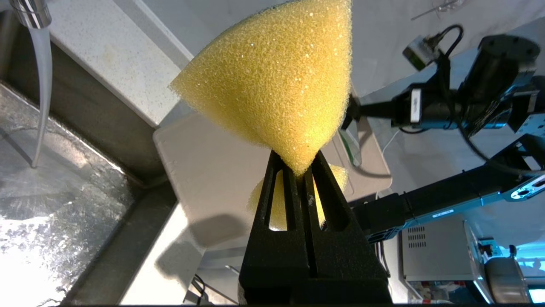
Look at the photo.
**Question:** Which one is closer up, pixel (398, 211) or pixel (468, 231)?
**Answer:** Pixel (398, 211)

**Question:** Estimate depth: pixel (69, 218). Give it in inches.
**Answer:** About 22.7 inches

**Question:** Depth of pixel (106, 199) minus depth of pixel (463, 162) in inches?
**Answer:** About -19.6 inches

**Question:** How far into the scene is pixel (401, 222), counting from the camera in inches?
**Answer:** About 23.1 inches

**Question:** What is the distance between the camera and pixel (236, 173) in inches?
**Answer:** About 20.3 inches

